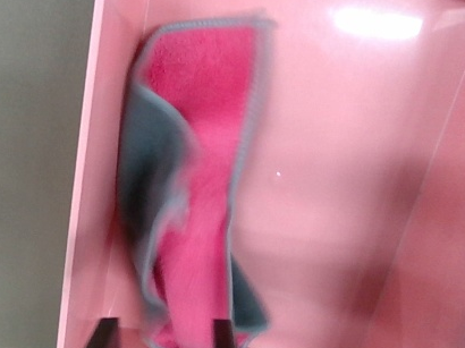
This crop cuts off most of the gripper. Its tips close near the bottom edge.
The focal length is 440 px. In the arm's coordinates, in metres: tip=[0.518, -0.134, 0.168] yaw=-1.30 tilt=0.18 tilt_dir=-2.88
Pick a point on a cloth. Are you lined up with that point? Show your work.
Cloth: at (194, 218)
Going straight down, the gripper lands at: (178, 217)
Error right in the image ~ 0.011 m
Error up in the image ~ -0.002 m
Image right, in the arm's axes = (cos(yaw), sin(yaw)) = (cos(-1.30), sin(-1.30)) = (0.267, -0.964)
Image up, in the arm's axes = (-sin(yaw), cos(yaw)) = (0.964, 0.267)
Move = error right * image right + error up * image up = 0.011 * (0.267, -0.964) + (-0.002) * (0.964, 0.267) = (0.001, -0.011) m
Target = tip + move = (0.518, -0.134) + (0.001, -0.011) = (0.519, -0.145) m
Distance to move = sqrt(0.001**2 + (-0.011)**2) = 0.011 m
Lined up (within 0.02 m)? 0.011 < 0.02, so yes
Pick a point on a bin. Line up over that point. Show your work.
Bin: at (375, 195)
Going straight down, the gripper lands at: (178, 217)
Error right in the image ~ 0.147 m
Error up in the image ~ 0.001 m
Image right, in the arm's axes = (cos(yaw), sin(yaw)) = (cos(-1.30), sin(-1.30)) = (0.267, -0.964)
Image up, in the arm's axes = (-sin(yaw), cos(yaw)) = (0.964, 0.267)
Move = error right * image right + error up * image up = 0.147 * (0.267, -0.964) + 0.001 * (0.964, 0.267) = (0.040, -0.141) m
Target = tip + move = (0.518, -0.134) + (0.040, -0.141) = (0.558, -0.275) m
Distance to move = sqrt(0.040**2 + (-0.141)**2) = 0.147 m
Already lined up (within 0.02 m)? 0.147 >= 0.02, so no
